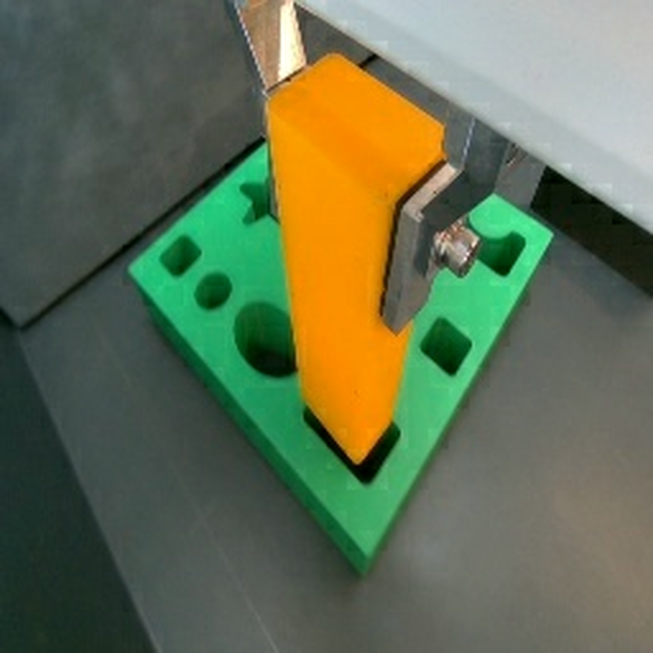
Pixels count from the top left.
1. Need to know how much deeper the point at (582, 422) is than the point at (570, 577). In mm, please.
43
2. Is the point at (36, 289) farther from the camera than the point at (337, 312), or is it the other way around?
point at (36, 289)
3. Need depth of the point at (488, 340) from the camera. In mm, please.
262
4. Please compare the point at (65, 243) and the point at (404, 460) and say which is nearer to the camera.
point at (404, 460)
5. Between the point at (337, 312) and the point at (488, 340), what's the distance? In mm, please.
151
